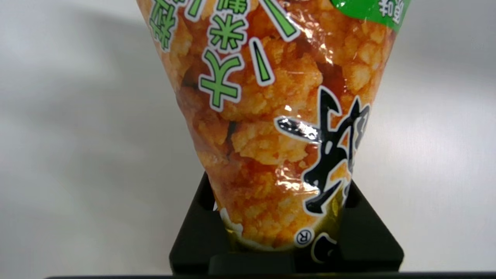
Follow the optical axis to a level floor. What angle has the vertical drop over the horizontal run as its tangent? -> 87°.
